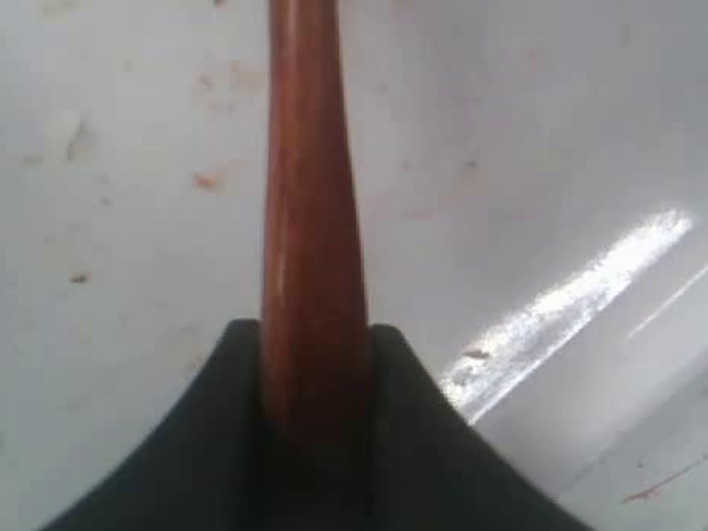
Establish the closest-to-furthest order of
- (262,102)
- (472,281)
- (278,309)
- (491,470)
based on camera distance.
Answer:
(491,470) → (278,309) → (262,102) → (472,281)

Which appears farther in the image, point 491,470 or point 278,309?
point 278,309

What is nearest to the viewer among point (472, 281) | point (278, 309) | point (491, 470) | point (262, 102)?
point (491, 470)

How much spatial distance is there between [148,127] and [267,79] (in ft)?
0.07

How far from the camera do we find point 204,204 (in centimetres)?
13.4

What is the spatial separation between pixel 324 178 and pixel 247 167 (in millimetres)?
33

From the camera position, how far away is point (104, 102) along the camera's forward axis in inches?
4.83

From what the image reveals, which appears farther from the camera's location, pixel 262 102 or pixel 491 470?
pixel 262 102

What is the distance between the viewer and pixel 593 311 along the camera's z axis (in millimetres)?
163

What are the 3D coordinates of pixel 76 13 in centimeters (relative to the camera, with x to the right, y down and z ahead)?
(-4.4, -4.0, 11.6)

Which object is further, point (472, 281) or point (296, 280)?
point (472, 281)

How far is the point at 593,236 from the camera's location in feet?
0.51

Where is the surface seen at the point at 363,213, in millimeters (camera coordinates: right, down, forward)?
(2, -10, 142)

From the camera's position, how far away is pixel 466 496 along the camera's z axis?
3.07 inches

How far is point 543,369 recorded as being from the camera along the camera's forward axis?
167mm

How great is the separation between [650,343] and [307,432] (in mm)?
98

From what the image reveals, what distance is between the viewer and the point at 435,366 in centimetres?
16.1

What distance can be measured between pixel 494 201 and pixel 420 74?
3.0cm

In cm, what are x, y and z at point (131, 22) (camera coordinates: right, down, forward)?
(-3.6, -3.9, 11.8)

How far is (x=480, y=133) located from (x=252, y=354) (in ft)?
0.20

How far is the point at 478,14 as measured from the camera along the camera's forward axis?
13.0cm

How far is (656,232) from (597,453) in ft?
0.18

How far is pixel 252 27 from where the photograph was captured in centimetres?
12.3
